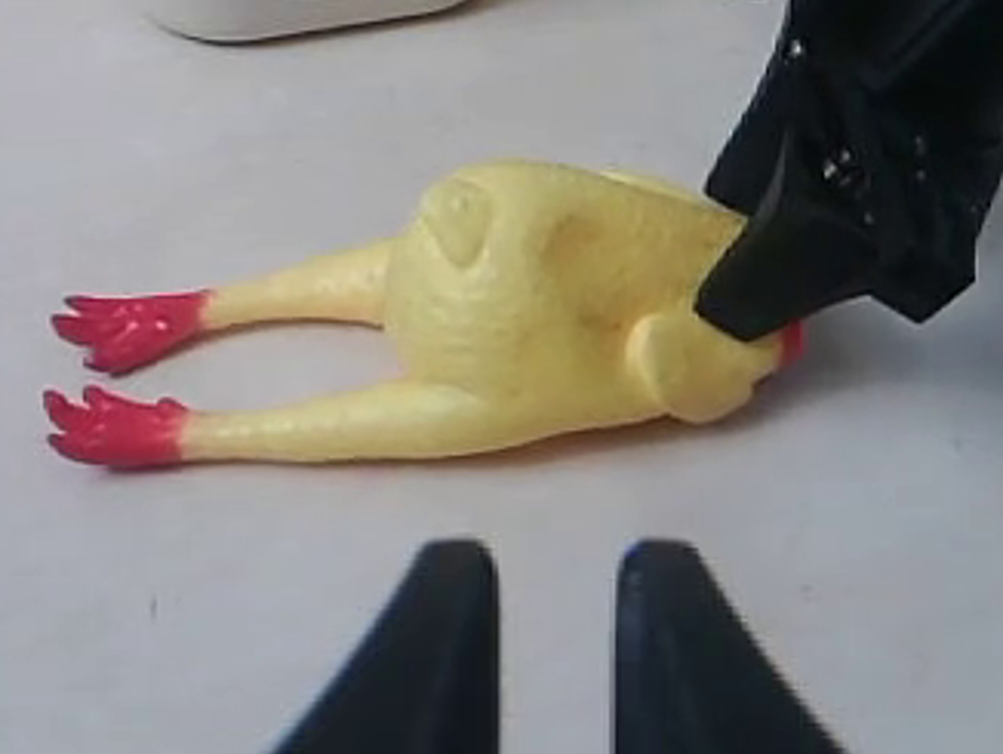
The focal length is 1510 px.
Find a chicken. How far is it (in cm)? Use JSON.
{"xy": [533, 293], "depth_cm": 43.0}
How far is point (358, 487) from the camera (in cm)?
45.0
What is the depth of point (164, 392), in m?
0.469
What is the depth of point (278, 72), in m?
0.582
